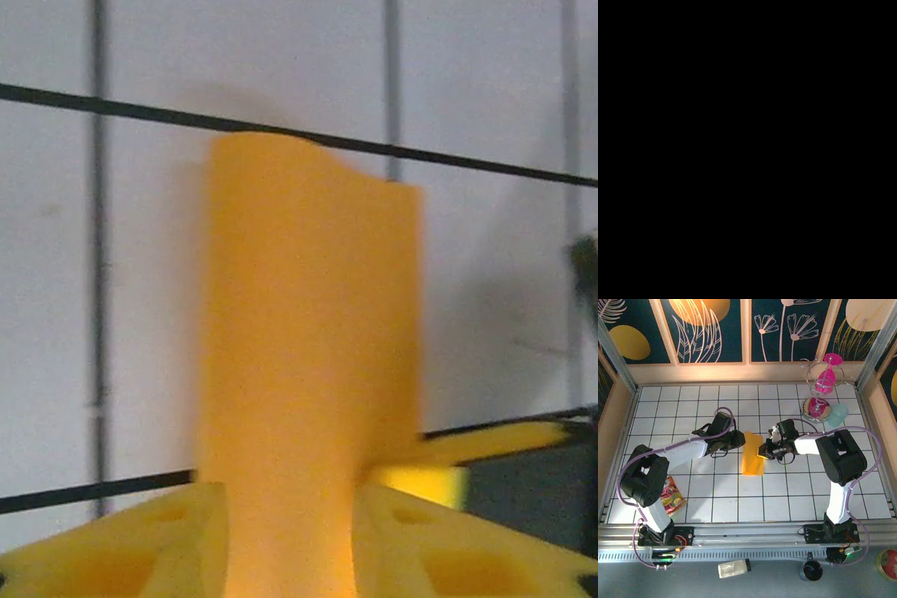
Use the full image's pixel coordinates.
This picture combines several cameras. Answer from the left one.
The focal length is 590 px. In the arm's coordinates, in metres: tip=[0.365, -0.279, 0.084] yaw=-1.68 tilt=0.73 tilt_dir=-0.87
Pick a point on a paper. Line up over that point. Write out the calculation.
Paper: pixel (305, 310)
Spot straight below the gripper: (139, 436)
Gap right in the image ≈ 0.052 m
Gap up in the image ≈ 0.034 m
Image right, in the arm's axes = (cos(yaw), sin(yaw)) = (cos(-1.68), sin(-1.68)) = (-0.109, -0.994)
Image up, in the arm's axes = (-sin(yaw), cos(yaw)) = (0.994, -0.109)
Move = gap right · image right + gap up · image up = 0.052 · (-0.109, -0.994) + 0.034 · (0.994, -0.109) = (0.028, -0.055) m
Target = tip + move = (0.365, -0.279) + (0.028, -0.055) = (0.393, -0.334) m
Length of the move = √(0.028² + (-0.055)²) = 0.062 m
Lined up before moving (within 0.02 m)? 0.062 ≥ 0.02, so no
